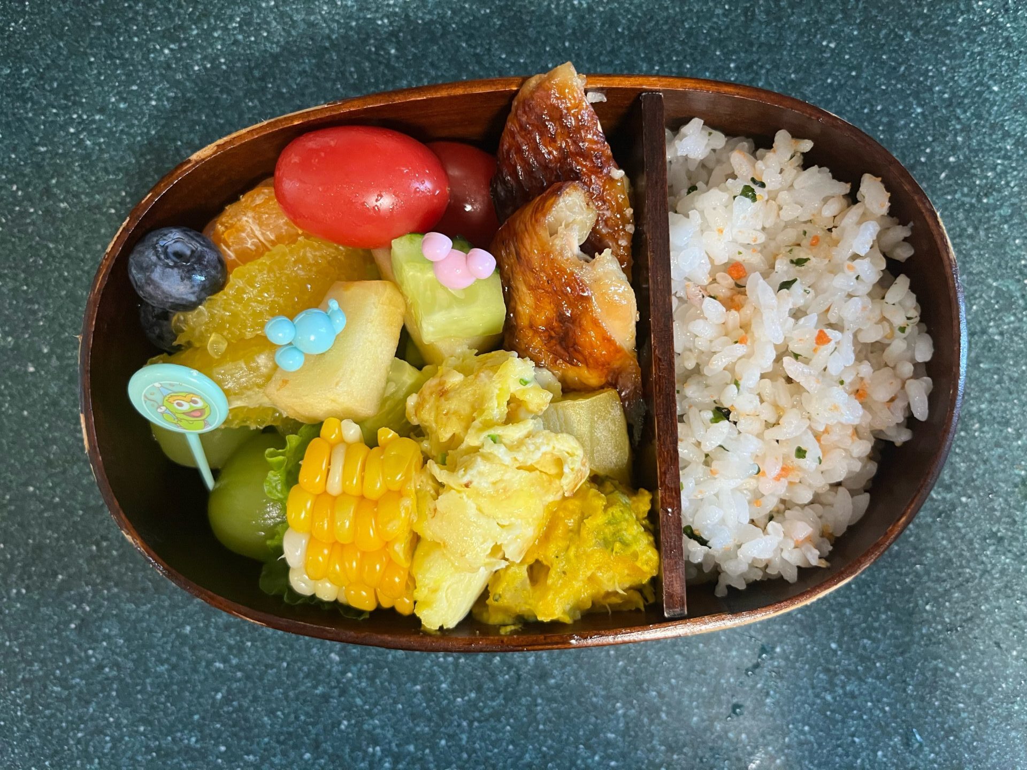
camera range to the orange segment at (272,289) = 7.5 in.
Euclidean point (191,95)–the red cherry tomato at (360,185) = 2.9 in.
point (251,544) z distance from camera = 7.8 in.
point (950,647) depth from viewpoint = 9.2 in.
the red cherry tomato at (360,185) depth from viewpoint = 7.2 in.
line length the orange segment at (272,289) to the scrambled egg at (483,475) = 2.3 in.
